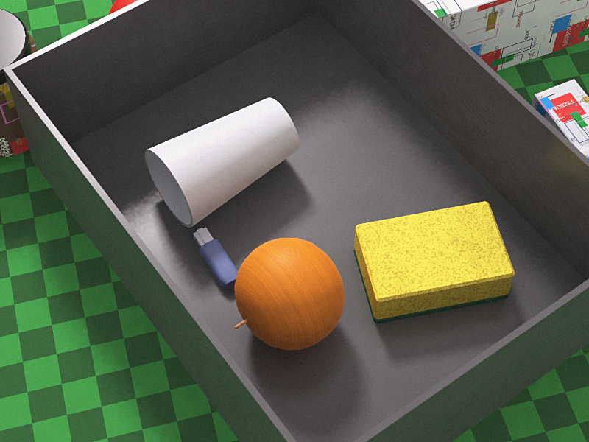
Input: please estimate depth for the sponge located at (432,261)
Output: 87.7 centimetres.
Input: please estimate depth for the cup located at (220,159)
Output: 90.1 centimetres.
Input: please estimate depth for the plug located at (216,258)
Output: 90.9 centimetres.
